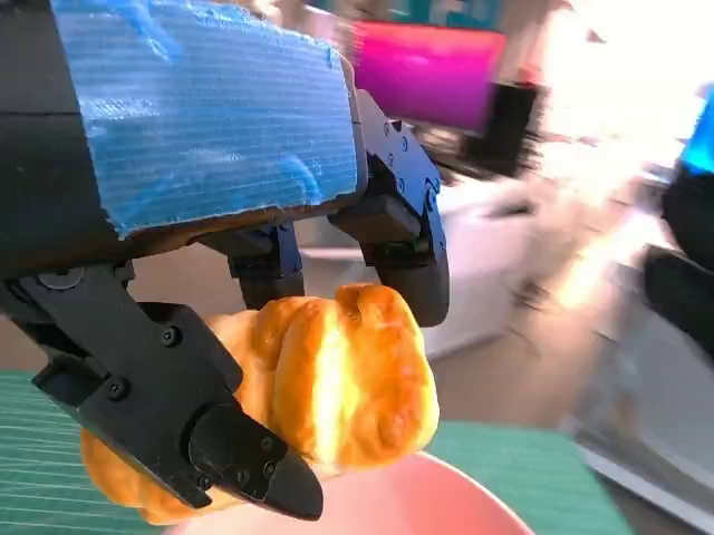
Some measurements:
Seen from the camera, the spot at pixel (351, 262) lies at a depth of four feet.
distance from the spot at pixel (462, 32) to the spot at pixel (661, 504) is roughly six feet
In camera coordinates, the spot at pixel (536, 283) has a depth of nine feet.
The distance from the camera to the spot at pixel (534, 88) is five feet.
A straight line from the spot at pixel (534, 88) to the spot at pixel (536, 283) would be five feet long.
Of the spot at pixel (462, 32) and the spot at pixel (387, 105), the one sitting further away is the spot at pixel (387, 105).
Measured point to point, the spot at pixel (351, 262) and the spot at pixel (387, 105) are three feet apart.
